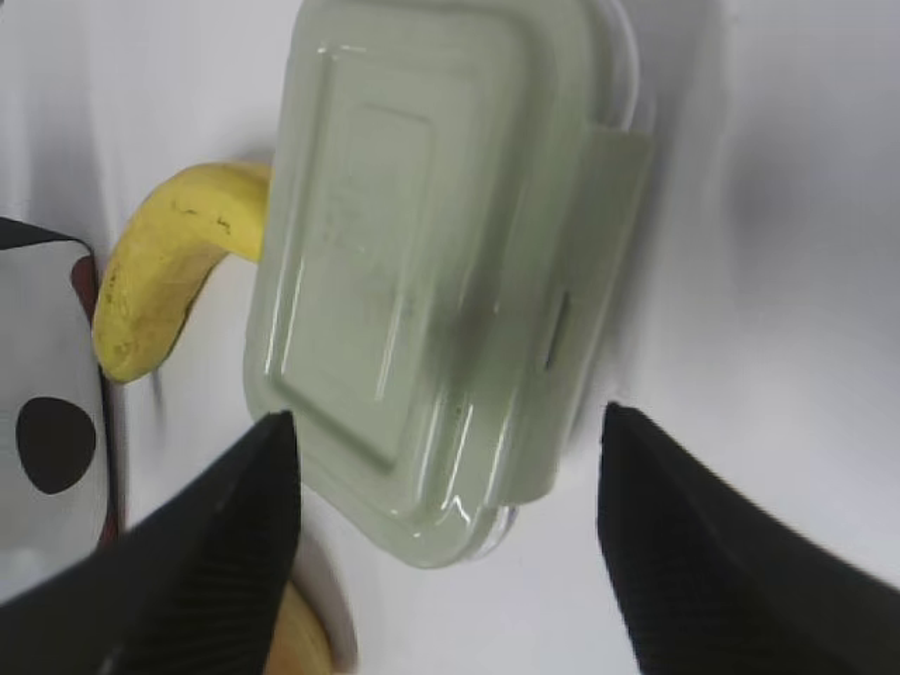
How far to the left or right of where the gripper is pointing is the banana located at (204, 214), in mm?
89 millimetres left.
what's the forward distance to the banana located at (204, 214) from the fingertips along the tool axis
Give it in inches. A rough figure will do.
6 inches.
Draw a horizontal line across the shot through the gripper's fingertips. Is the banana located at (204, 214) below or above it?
Above.
